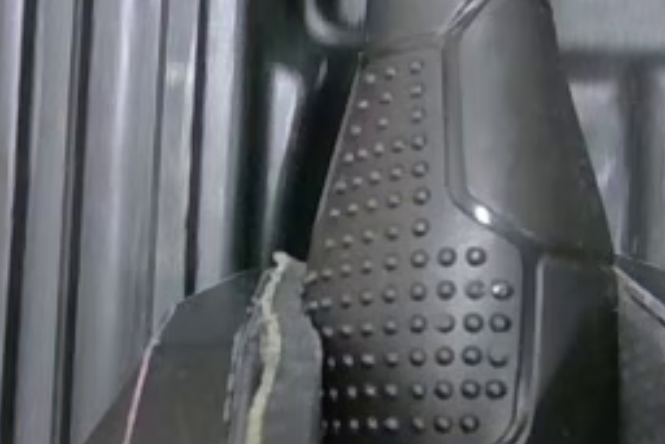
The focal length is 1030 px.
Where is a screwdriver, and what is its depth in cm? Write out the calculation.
Position in the image: (458, 268)
Endpoints: (331, 164), (590, 164)
Size in pixels = 590 − 331 = 259 px
Physical size ≈ 2.2 cm
Depth = focal length × physical size ÷ size in pixels = 1030 × 2.2 ÷ 259 = 8.7 cm
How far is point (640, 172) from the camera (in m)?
0.115
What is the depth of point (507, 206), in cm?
8.1
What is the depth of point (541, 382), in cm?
8.0
